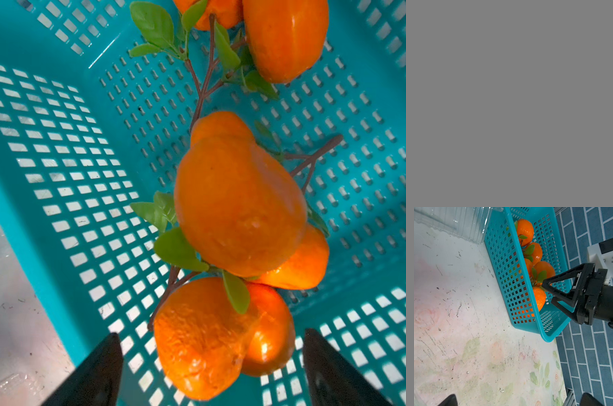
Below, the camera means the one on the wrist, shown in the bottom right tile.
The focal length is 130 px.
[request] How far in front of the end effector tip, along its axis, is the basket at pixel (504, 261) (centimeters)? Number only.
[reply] 22.8
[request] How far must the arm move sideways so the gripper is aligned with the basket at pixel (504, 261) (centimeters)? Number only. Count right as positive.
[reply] -3.1
